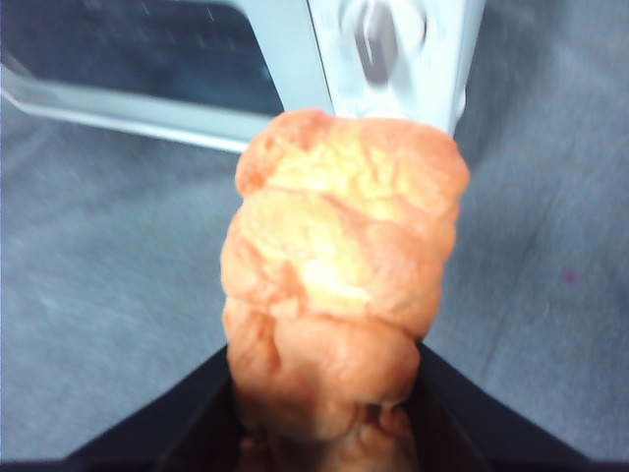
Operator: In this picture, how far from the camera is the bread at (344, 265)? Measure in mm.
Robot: I'd estimate 81 mm.
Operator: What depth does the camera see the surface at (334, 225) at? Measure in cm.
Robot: Roughly 8.4 cm.
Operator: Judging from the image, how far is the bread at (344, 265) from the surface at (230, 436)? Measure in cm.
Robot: Around 4.8 cm.
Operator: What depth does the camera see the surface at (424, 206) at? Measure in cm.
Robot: Around 8.8 cm.
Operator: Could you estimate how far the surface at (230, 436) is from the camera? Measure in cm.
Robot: Roughly 9.7 cm.
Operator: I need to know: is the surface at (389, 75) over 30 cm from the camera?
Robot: No
